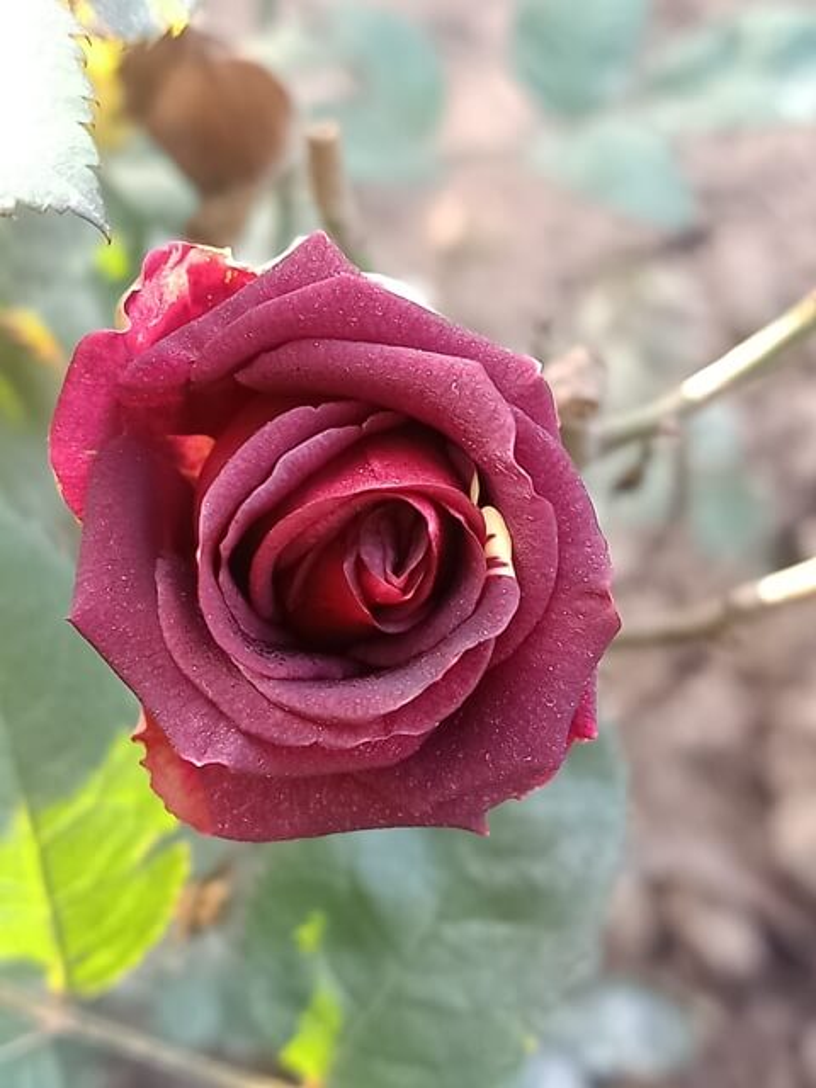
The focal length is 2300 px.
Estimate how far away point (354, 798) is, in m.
0.28
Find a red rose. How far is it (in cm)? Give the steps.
Location: (327, 551)
Endpoints: (148, 260), (490, 806)
Size in pixels = sqrt((490 - 148)^2 + (806 - 260)^2) = 644 px
Real size: about 7.7 cm
Depth = focal length * real size / size in pixels = 2300 * 7.7 / 644 = 27.5 cm
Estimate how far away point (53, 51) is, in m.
0.28
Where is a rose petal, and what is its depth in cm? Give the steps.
Location: (371, 325)
Endpoints: (225, 325), (538, 366)
Size in pixels = sqrt((538 - 225)^2 + (366 - 325)^2) = 316 px
Real size: about 3.8 cm
Depth = focal length * real size / size in pixels = 2300 * 3.8 / 316 = 27.7 cm
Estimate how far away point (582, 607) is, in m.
0.28
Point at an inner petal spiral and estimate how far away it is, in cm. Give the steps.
Location: (368, 573)
Endpoints: (291, 628), (444, 517)
Size in pixels = sqrt((444 - 291)^2 + (628 - 517)^2) = 189 px
Real size: about 2.3 cm
Depth = focal length * real size / size in pixels = 2300 * 2.3 / 189 = 28.0 cm
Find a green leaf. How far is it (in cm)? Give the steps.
Location: (441, 935)
Endpoints: (271, 1031), (617, 837)
Size in pixels = sqrt((617 - 271)^2 + (1031 - 837)^2) = 397 px
Real size: about 6.9 cm
Depth = focal length * real size / size in pixels = 2300 * 6.9 / 397 = 40.0 cm
